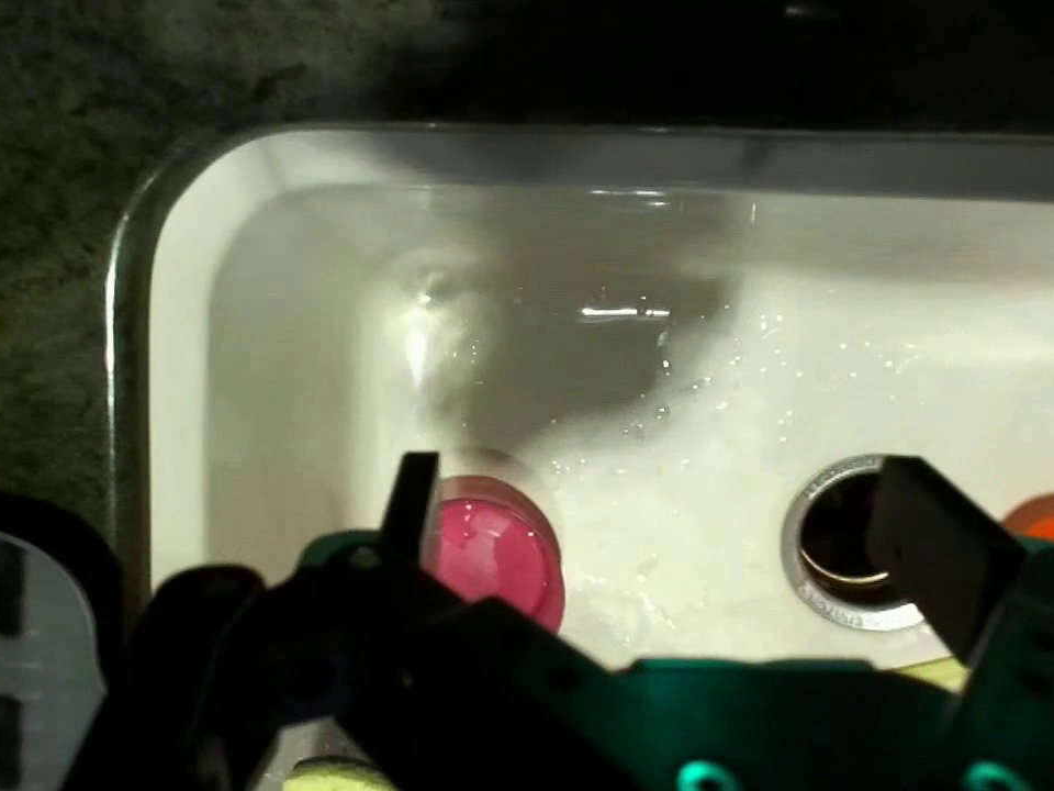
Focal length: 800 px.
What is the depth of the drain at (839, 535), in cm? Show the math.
Physical span ≈ 10.5 cm
Edges: (824, 470), (862, 628)
Span in the image = √((862 − 824)² + (628 − 470)²) = 163 px
Distance = focal length × physical span ÷ span in the image = 800 × 10.5 ÷ 163 = 51.5 cm
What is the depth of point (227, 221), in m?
0.336
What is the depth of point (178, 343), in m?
0.341
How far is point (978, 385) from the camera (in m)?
0.475
